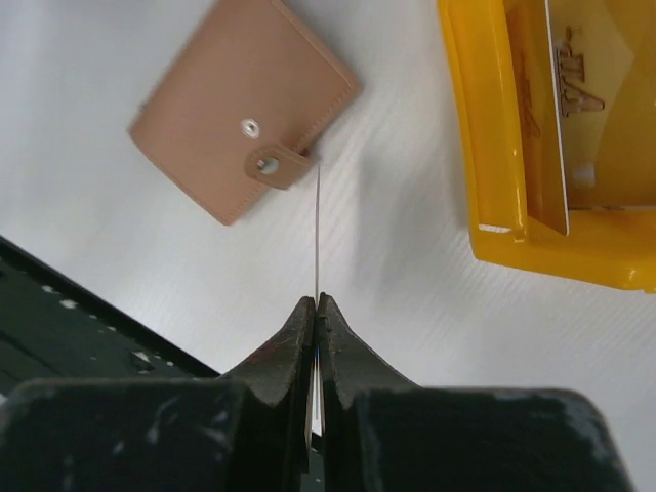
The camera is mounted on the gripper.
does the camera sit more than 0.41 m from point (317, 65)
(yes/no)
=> No
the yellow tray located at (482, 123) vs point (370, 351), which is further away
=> The yellow tray located at (482, 123) is deeper.
